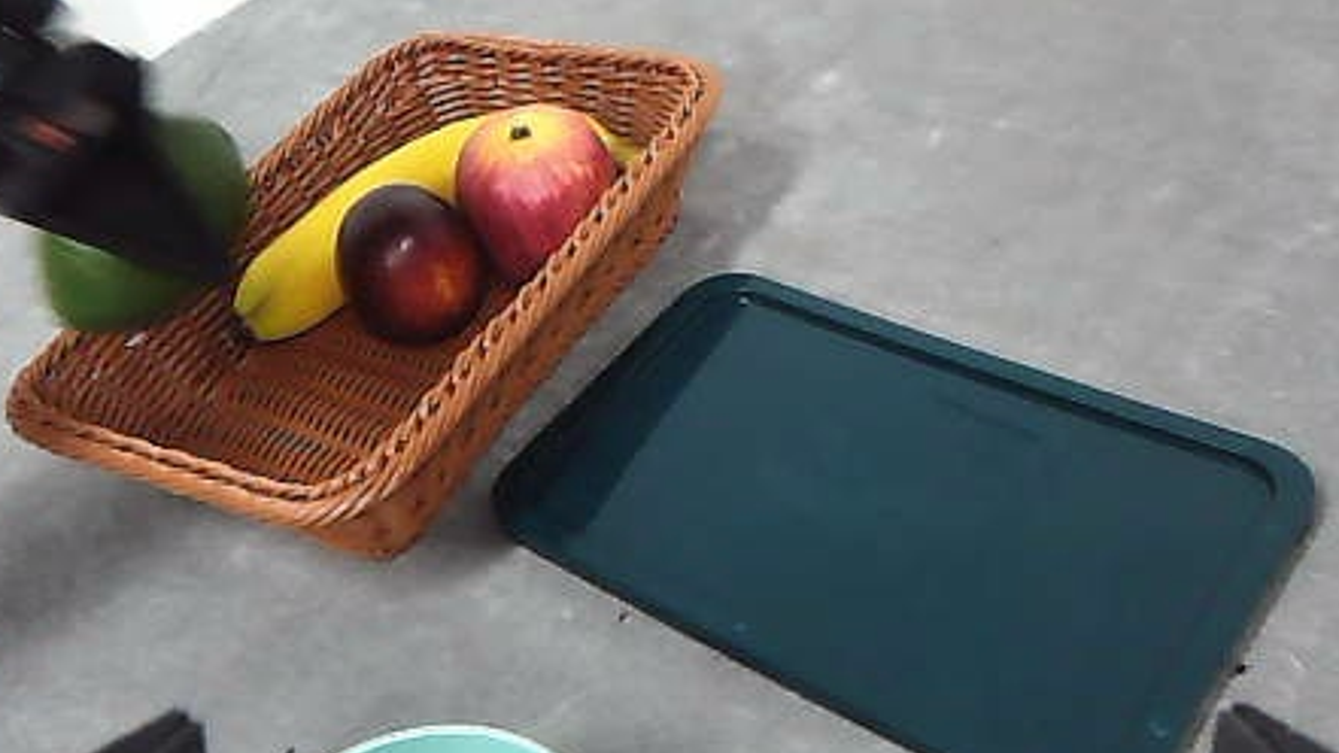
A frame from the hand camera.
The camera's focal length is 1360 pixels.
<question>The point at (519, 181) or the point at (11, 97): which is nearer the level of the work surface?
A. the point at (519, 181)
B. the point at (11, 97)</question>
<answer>A. the point at (519, 181)</answer>
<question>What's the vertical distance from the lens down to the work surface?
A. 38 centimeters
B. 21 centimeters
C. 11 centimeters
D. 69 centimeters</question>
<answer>A. 38 centimeters</answer>
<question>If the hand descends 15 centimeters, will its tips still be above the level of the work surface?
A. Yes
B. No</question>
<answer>A. Yes</answer>
